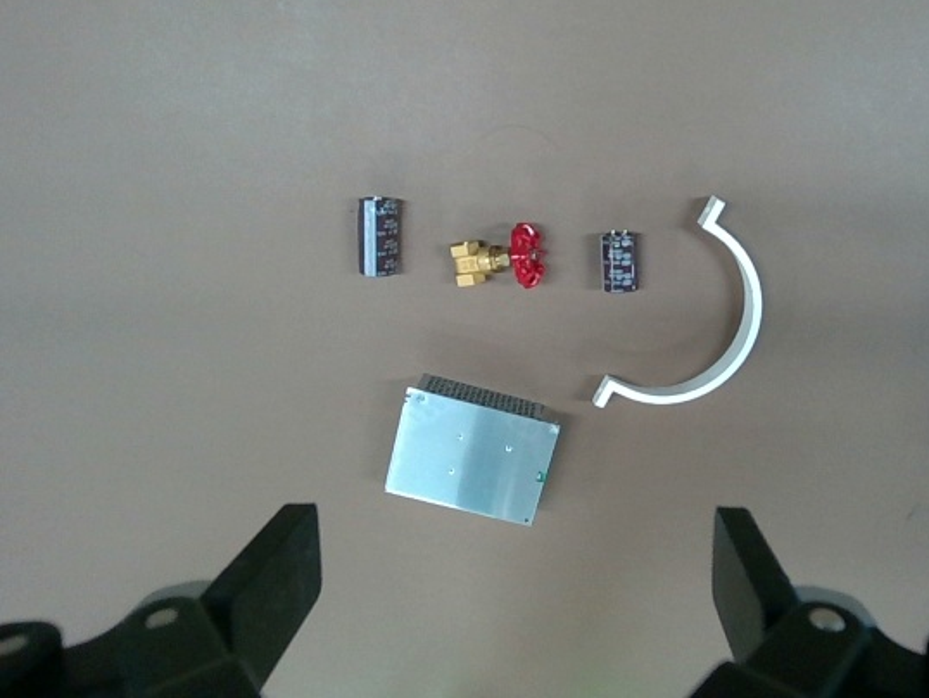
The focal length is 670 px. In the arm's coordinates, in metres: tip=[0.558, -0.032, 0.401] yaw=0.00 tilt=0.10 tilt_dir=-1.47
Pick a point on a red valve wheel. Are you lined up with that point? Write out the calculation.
Red valve wheel: pixel (527, 253)
Spot straight below the gripper: (540, 281)
Error right in the picture ~ -0.009 m
Error up in the picture ~ 0.024 m
Picture right, in the arm's axes = (cos(yaw), sin(yaw)) = (cos(0.00), sin(0.00)) = (1.000, 0.000)
Picture up, in the arm's axes = (-sin(yaw), cos(yaw)) = (0.000, 1.000)
Move = error right * picture right + error up * picture up = -0.009 * (1.000, 0.000) + 0.024 * (0.000, 1.000) = (-0.009, 0.024) m
Target = tip + move = (0.558, -0.032) + (-0.009, 0.024) = (0.549, -0.008) m
Distance to move = sqrt((-0.009)**2 + 0.024**2) = 0.026 m
Lined up (within 0.02 m)? 0.026 >= 0.02, so no
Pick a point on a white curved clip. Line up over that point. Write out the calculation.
White curved clip: pixel (727, 365)
Spot straight below the gripper: (540, 281)
Error right in the picture ~ 0.155 m
Error up in the picture ~ -0.077 m
Picture right, in the arm's axes = (cos(yaw), sin(yaw)) = (cos(0.00), sin(0.00)) = (1.000, 0.000)
Picture up, in the arm's axes = (-sin(yaw), cos(yaw)) = (0.000, 1.000)
Move = error right * picture right + error up * picture up = 0.155 * (1.000, 0.000) + (-0.077) * (0.000, 1.000) = (0.155, -0.077) m
Target = tip + move = (0.558, -0.032) + (0.155, -0.077) = (0.713, -0.109) m
Distance to move = sqrt(0.155**2 + (-0.077)**2) = 0.173 m
Lined up already (within 0.02 m)? 0.173 >= 0.02, so no
